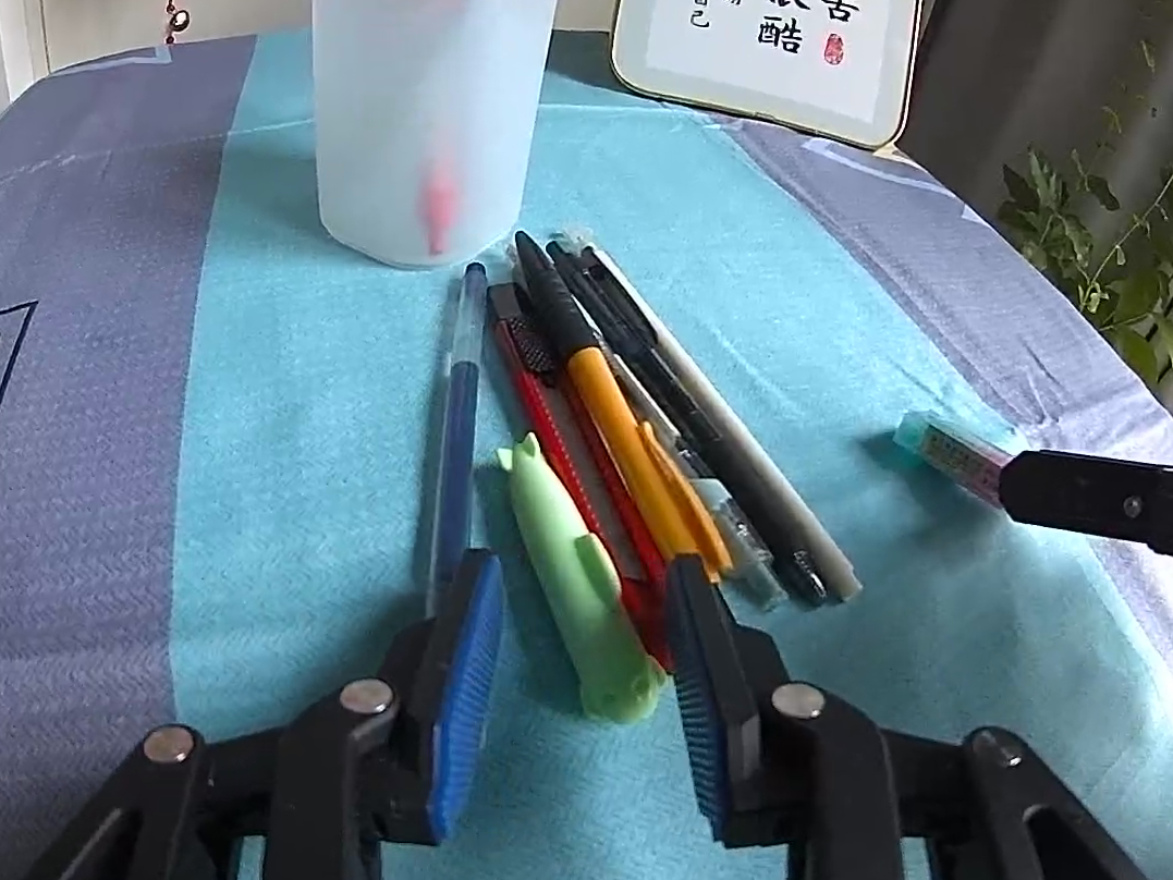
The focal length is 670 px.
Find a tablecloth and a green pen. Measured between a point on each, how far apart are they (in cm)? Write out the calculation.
Tablecloth: at (77, 391), depth ≈ 14.5 cm
Green pen: at (573, 571), depth ≈ 12.9 cm
Offset across the image ≈ 14.3 cm
Depth offset = 14.5 − 12.9 = 1.6 cm
Distance = √(offset across the image² + depth offset²) = √(14.3² + 1.6²) = 14.4 cm
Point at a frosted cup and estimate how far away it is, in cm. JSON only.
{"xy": [431, 102], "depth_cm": 17.0}
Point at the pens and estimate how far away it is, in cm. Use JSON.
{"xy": [622, 413], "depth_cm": 15.7}
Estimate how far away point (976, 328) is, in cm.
25.3
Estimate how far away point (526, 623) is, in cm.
13.0
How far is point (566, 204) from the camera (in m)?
0.25
